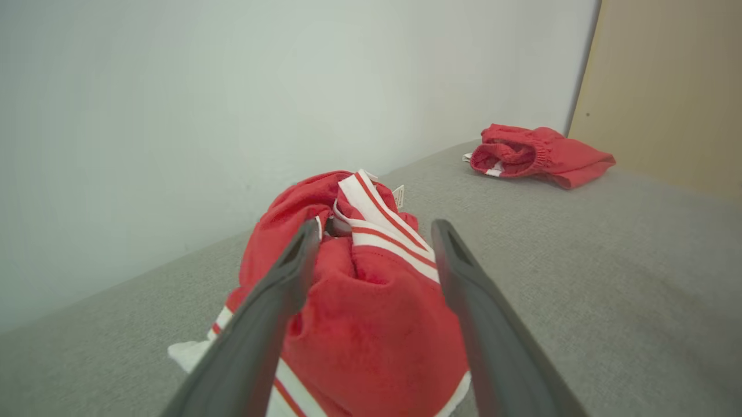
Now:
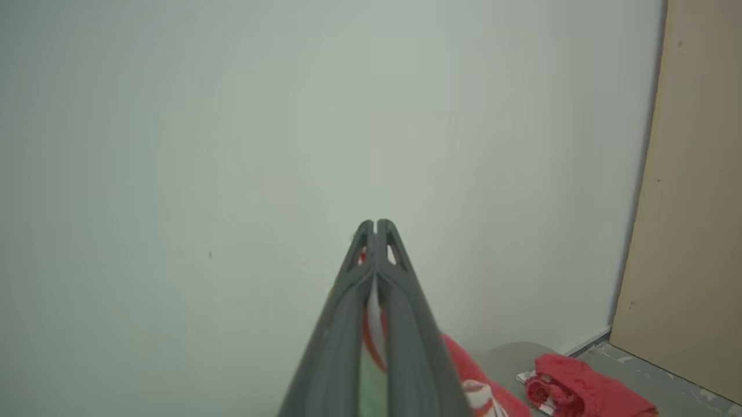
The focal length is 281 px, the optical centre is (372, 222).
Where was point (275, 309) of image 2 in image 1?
[131, 111]
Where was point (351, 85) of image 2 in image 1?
out of view
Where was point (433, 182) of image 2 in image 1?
out of view
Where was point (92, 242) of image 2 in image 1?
out of view
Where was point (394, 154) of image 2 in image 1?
out of view
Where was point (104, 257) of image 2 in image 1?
out of view
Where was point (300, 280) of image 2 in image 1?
[157, 67]
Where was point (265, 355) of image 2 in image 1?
[141, 175]
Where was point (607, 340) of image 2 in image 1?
hidden
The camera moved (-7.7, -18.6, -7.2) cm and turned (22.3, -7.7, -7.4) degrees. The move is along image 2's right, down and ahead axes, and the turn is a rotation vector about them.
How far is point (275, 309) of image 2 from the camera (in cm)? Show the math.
Match in image 1: (131, 111)
Lens distortion: too large to triangulate
Depth by eye ≈ 49.6 cm
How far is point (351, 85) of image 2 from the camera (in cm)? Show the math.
Match in image 1: out of view, so can't triangulate
Depth by eye ≈ 50.3 cm
